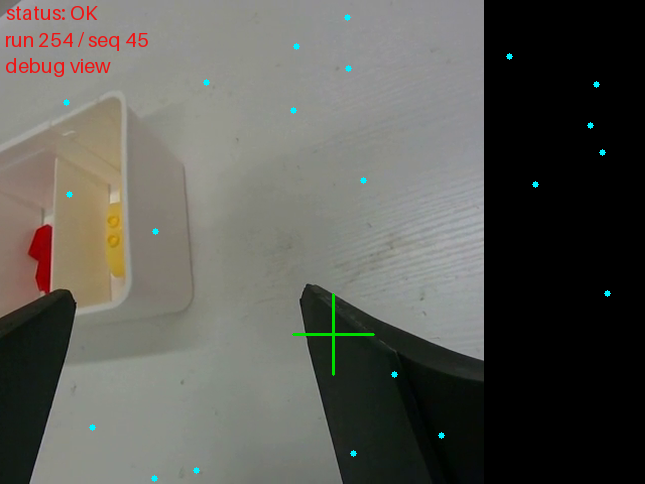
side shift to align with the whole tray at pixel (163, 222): 1.9 centimeters left
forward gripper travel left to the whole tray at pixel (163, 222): 10.5 centimeters
